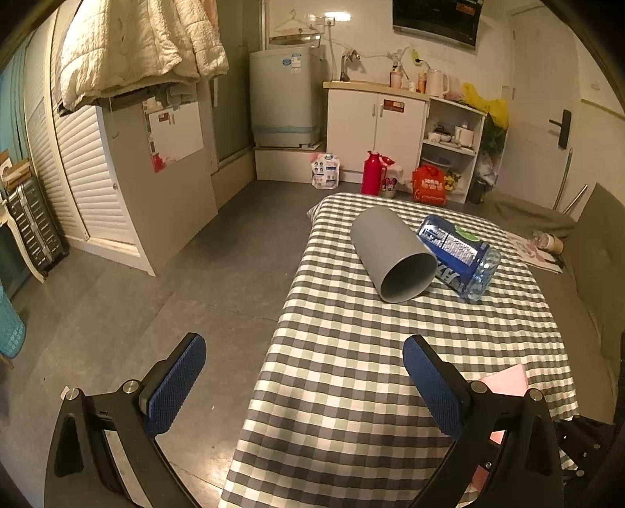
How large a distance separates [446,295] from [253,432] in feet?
0.831

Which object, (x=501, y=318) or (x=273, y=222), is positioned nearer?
(x=501, y=318)

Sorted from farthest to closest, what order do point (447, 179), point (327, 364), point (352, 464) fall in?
1. point (447, 179)
2. point (327, 364)
3. point (352, 464)

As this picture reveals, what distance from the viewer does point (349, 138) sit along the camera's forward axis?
1.555 metres

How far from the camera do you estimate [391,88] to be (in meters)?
1.227

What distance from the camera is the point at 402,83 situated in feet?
4.104

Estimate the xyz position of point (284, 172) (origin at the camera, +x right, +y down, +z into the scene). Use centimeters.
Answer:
(-14.7, -73.8, 175.9)

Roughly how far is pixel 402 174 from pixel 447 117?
71.8 cm

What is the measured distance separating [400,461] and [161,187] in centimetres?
118.4

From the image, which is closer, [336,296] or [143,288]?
[336,296]

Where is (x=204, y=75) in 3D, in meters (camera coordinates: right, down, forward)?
(-0.388, -0.749, 0.655)

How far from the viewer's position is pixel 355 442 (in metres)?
0.144

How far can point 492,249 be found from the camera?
0.215 meters

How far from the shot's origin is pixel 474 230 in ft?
1.191

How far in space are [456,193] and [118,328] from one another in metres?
2.366

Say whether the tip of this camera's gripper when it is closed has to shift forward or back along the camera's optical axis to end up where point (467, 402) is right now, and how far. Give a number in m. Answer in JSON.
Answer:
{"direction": "back", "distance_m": 0.074}

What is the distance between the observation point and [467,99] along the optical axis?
1.192 meters

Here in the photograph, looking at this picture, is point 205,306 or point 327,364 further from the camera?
point 205,306

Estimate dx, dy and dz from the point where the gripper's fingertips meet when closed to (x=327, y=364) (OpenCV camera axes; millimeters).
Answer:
(21, 50, 67)

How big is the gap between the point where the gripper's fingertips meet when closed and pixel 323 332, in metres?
0.098

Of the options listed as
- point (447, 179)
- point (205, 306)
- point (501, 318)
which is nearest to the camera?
point (501, 318)

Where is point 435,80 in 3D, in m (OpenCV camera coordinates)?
(0.968, -1.371, 1.160)

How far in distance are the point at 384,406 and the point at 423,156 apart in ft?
6.319

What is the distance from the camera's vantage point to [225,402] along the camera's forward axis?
0.610m

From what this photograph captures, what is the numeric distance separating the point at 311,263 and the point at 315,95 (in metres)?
1.646

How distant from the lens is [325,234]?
0.342 metres

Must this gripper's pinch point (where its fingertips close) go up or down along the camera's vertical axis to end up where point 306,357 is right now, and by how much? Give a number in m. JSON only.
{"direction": "down", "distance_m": 0.044}
